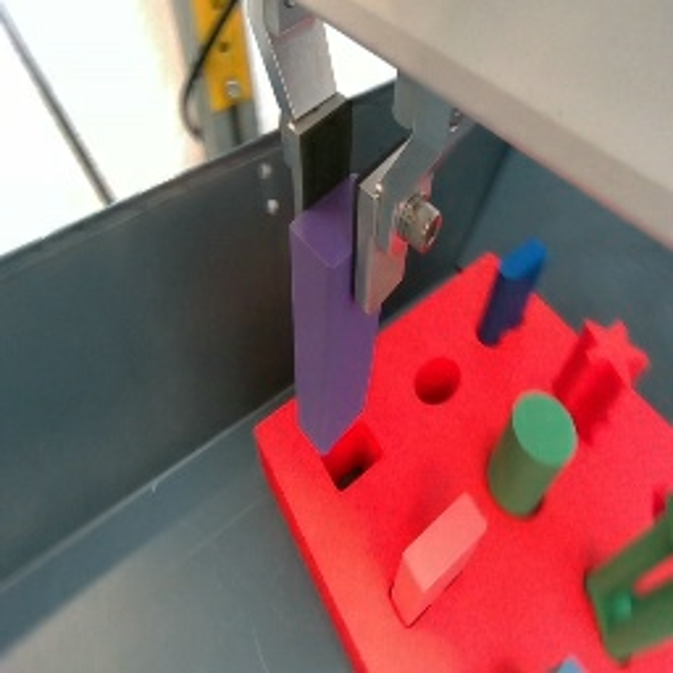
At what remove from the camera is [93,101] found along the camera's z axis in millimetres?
279

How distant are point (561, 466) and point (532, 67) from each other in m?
0.186

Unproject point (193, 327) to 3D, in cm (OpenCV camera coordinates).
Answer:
(-9.4, -0.5, 28.4)

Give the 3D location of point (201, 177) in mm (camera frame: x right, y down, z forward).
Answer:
(-79, -74, 254)

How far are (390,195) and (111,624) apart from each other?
272mm

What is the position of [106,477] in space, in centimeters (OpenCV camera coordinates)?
(-15.6, 7.4, 28.6)

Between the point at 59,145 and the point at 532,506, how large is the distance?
35.1 cm

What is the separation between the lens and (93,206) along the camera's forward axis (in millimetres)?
310

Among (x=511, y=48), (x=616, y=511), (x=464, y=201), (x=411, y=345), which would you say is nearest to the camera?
(x=511, y=48)

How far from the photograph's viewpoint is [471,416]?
0.901ft

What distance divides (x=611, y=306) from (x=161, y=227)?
13.21 inches

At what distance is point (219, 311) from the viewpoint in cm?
29.1

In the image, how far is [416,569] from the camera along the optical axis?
17.9 centimetres

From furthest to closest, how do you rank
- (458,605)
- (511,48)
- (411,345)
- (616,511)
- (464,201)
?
1. (464,201)
2. (411,345)
3. (616,511)
4. (458,605)
5. (511,48)

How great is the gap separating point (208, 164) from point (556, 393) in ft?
0.834

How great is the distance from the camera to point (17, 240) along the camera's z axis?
11.51 inches

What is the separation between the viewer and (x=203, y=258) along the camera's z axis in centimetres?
27.1

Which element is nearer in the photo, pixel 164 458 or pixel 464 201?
pixel 164 458

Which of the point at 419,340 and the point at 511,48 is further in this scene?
the point at 419,340

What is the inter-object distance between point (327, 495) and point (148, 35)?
260 millimetres

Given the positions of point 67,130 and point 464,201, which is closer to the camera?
point 67,130

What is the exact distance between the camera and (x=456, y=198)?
373 millimetres

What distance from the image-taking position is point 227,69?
0.910ft
